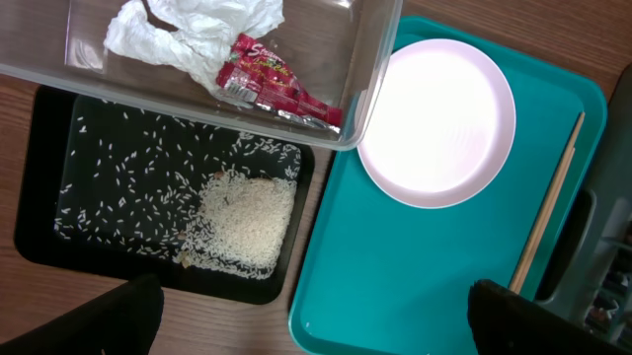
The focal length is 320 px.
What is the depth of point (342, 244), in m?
0.39
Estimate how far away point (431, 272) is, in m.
0.41
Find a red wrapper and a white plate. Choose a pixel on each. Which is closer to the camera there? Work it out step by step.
Red wrapper: pixel (258, 79), depth ≈ 32.4 cm
White plate: pixel (435, 146), depth ≈ 37.6 cm
Comparison: 32.4 < 37.6
Answer: red wrapper
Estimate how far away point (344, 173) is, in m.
0.37
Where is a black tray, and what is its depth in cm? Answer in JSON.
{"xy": [102, 259], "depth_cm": 35.5}
